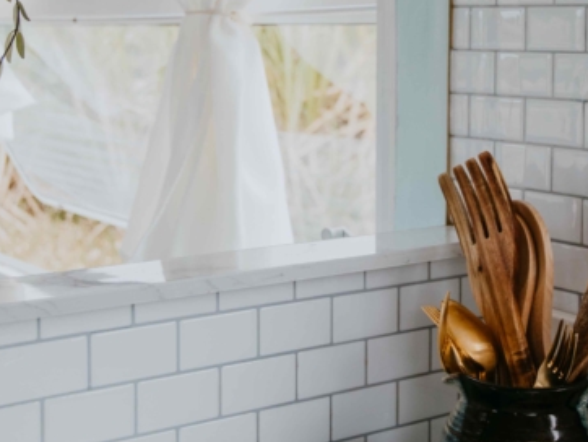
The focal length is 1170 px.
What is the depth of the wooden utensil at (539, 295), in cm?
122.1
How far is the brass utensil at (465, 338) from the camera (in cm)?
119.5
